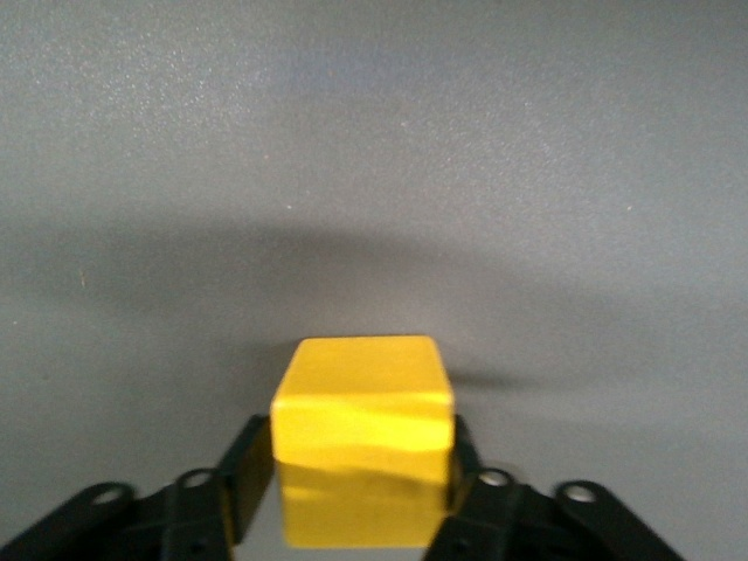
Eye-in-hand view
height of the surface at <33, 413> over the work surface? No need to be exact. 0 inches.
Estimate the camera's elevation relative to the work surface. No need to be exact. 6 inches.
